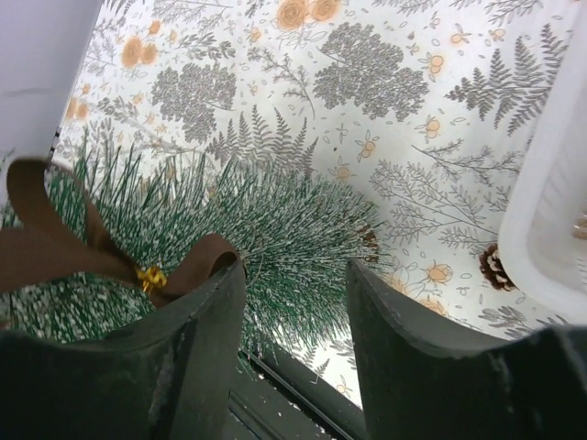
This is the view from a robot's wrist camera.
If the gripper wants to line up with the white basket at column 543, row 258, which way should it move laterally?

Right

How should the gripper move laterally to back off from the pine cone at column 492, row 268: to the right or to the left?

Left

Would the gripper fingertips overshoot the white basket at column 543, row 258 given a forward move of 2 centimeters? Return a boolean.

False

